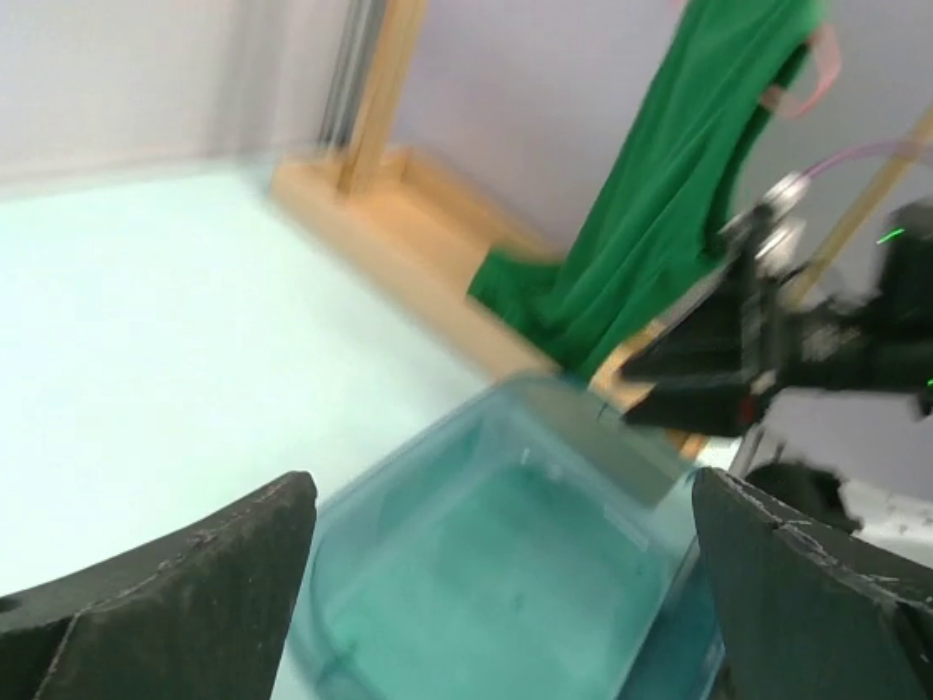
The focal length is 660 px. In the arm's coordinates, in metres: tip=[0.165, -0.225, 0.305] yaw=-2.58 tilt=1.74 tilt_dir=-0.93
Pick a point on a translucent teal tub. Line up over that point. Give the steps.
Translucent teal tub: at (521, 620)
Spot straight below the gripper: below the picture
Offset right in the picture ≈ 0.136 m
Offset up in the picture ≈ 0.172 m
Picture right, in the arm's axes = (cos(yaw), sin(yaw)) = (cos(-2.58), sin(-2.58)) = (-0.846, -0.533)
Picture up, in the arm's axes = (-sin(yaw), cos(yaw)) = (0.533, -0.846)
Move = offset right · picture right + offset up · picture up = 0.136 · (-0.846, -0.533) + 0.172 · (0.533, -0.846) = (-0.023, -0.218) m
New position = tip + move = (0.165, -0.225) + (-0.023, -0.218) = (0.142, -0.443) m
Length of the move = √((-0.023)² + (-0.218)²) = 0.219 m
Lined up before moving (within 0.02 m)? 0.219 ≥ 0.02, so no
